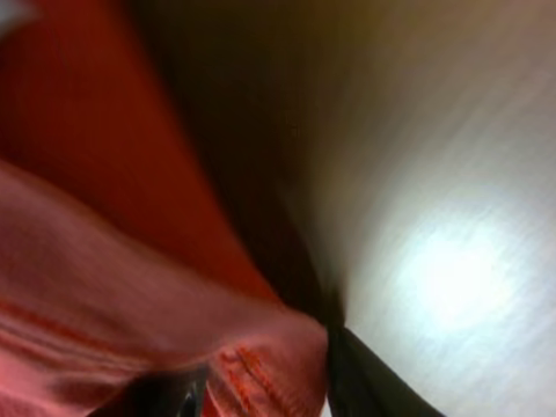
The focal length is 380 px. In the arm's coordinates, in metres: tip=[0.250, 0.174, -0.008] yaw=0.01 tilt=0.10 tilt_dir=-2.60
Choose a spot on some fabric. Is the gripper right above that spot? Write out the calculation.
Fabric: pixel (49, 312)
Going straight down, the gripper lands at: (264, 345)
Offset right in the picture ≈ -0.052 m
Offset up in the picture ≈ 0.011 m
Picture right, in the arm's axes = (cos(yaw), sin(yaw)) = (cos(0.01), sin(0.01)) = (1.000, 0.010)
Picture up, in the arm's axes = (-sin(yaw), cos(yaw)) = (-0.010, 1.000)
Move = offset right * picture right + offset up * picture up = -0.052 * (1.000, 0.010) + 0.011 * (-0.010, 1.000) = (-0.052, 0.010) m
Target = tip + move = (0.250, 0.174) + (-0.052, 0.010) = (0.198, 0.184) m
Distance to move = sqrt((-0.052)^2 + 0.010^2) = 0.053 m
Lined up (within 0.02 m)? 0.053 >= 0.02, so no
